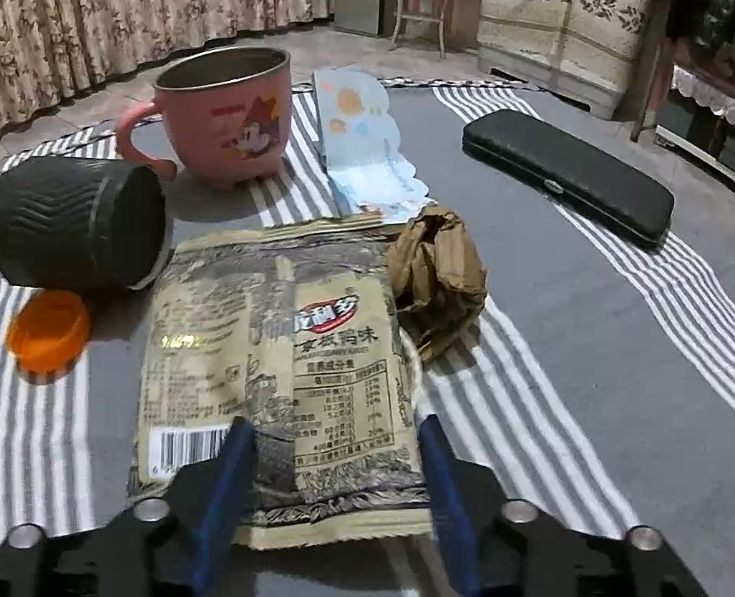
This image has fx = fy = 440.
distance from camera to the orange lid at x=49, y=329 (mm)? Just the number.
157

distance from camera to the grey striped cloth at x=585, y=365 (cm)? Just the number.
17.1

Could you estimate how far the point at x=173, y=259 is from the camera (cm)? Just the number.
17.1

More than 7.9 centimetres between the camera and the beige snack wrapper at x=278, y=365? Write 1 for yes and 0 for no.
1

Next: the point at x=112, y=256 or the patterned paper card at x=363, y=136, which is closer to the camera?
point at x=112, y=256

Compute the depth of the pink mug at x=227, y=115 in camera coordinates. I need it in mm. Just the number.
201

